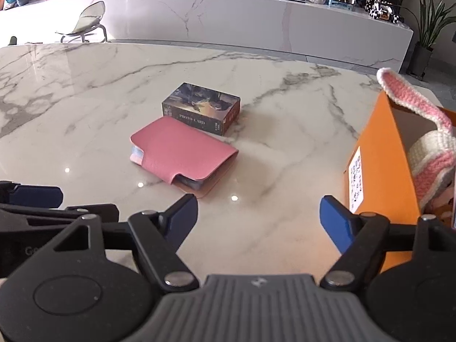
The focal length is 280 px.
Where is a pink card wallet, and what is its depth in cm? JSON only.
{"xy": [185, 155], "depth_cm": 26.9}
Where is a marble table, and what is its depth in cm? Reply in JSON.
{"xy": [83, 93], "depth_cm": 36.3}
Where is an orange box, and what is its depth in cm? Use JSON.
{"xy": [386, 174], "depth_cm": 18.4}
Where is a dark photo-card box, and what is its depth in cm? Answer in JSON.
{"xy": [201, 108], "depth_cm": 32.8}
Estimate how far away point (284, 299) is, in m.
0.049
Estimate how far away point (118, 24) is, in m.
1.405
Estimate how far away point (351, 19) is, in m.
1.368
